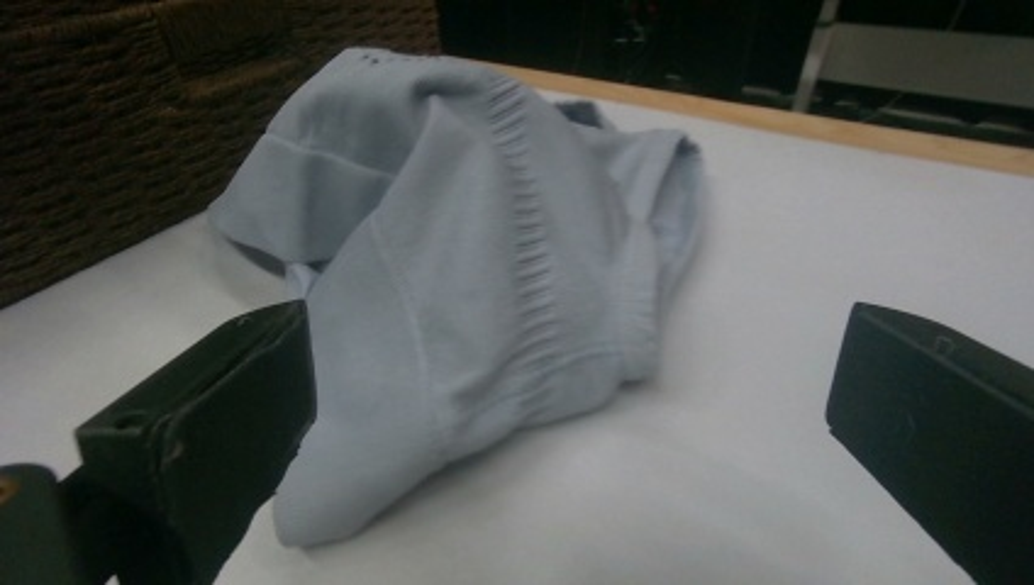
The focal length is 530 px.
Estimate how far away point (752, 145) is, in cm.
38.2
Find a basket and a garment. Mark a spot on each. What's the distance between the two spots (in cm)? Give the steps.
Basket: pixel (125, 110), depth ≈ 29.3 cm
Garment: pixel (488, 271), depth ≈ 19.0 cm
Offset across the image ≈ 22.8 cm
Depth offset = 29.3 - 19.0 = 10.3 cm
Distance = √(offset across the image² + depth offset²) = √(22.8² + 10.3²) = 25.0 cm
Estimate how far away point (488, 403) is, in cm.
18.2
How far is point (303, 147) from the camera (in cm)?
23.4
